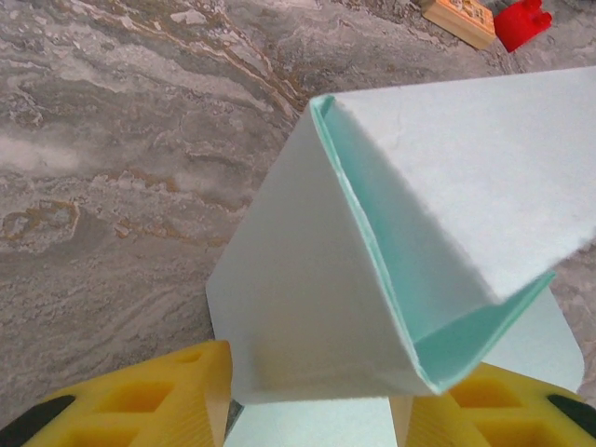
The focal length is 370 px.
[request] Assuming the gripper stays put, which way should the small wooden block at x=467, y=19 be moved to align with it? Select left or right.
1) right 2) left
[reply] 2
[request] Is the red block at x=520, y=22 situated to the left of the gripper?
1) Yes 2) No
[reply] 2
